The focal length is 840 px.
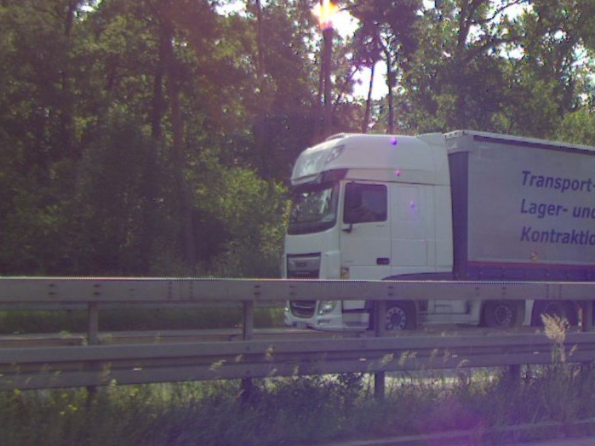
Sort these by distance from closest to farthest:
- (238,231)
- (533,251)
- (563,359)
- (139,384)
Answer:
(139,384)
(563,359)
(533,251)
(238,231)

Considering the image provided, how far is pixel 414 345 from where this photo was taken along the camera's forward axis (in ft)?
25.5

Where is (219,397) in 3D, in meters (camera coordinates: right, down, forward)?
(-0.59, 1.31, 6.66)

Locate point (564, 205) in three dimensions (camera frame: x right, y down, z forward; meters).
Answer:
(5.64, -0.38, 17.11)

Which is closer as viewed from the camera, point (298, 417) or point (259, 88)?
point (298, 417)

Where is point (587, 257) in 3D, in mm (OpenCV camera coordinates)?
(6187, 688, 17202)

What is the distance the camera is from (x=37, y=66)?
5067cm

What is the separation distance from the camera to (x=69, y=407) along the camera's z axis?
253 inches

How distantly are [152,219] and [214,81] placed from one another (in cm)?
578

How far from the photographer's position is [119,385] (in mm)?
7617

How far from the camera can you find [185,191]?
36.4 m

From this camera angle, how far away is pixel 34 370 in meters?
6.59

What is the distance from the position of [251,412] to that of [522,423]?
2.43 metres

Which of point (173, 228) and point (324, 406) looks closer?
point (324, 406)

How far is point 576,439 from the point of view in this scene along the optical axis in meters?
7.01

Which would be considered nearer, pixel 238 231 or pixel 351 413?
pixel 351 413

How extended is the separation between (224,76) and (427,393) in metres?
27.4

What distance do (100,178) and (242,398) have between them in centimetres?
2798

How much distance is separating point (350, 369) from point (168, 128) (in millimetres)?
30099

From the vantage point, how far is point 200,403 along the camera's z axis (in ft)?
22.1

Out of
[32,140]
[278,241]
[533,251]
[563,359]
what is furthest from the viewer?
[32,140]

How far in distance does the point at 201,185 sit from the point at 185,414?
35.6m

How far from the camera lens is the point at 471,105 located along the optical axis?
1463 inches
